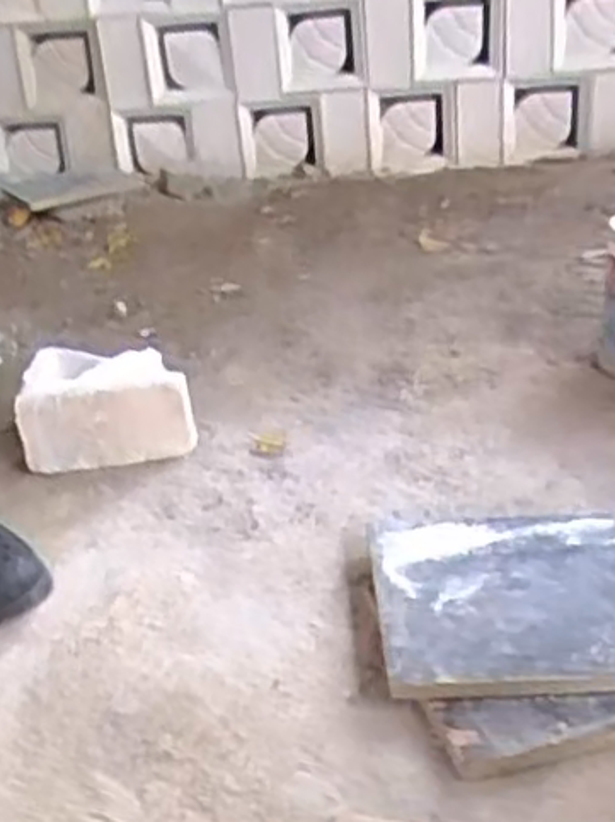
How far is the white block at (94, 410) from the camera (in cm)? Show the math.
Endpoints: (13, 412), (193, 412)
True span: about 22.0 cm
Span in pixels = 193 - 13 = 180 px
Focal length: about 1080 px
Distance = focal length * true span / span in pixels = 1080 * 22.0 / 180 = 132.0 cm
